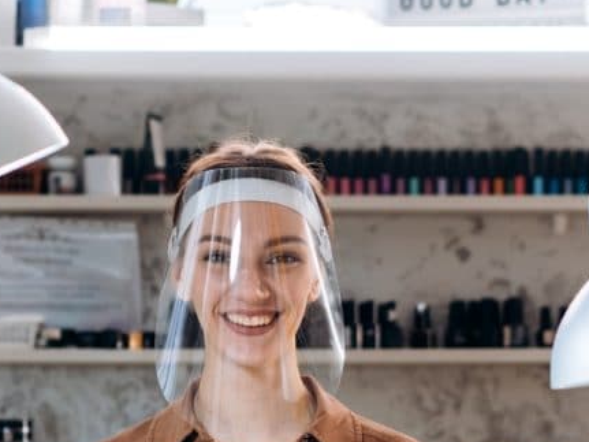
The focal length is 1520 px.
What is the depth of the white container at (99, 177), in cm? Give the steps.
Endpoints: (102, 152), (102, 197)
Actual size ≈ 11.5 cm
Size in the image = 197 - 152 = 45 px
Depth = focal length × actual size / size in the image = 1520 × 11.5 / 45 = 388.4 cm
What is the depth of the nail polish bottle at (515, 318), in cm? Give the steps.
Endpoints: (513, 295), (516, 347)
Actual size ≈ 13.7 cm
Size in the image = √((516 - 513)² + (347 - 295)²) = 52 px
Depth = focal length × actual size / size in the image = 1520 × 13.7 / 52 = 400.5 cm
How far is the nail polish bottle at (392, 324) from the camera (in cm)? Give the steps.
Endpoints: (390, 301), (392, 348)
Actual size ≈ 12.4 cm
Size in the image = √((392 - 390)² + (348 - 301)²) = 47 px
Depth = focal length × actual size / size in the image = 1520 × 12.4 / 47 = 401.0 cm
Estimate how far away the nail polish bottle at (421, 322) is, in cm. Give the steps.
Endpoints: (425, 302), (417, 348)
Actual size ≈ 12.2 cm
Size in the image = √((425 - 417)² + (348 - 302)²) = 47 px
Depth = focal length × actual size / size in the image = 1520 × 12.2 / 47 = 394.6 cm
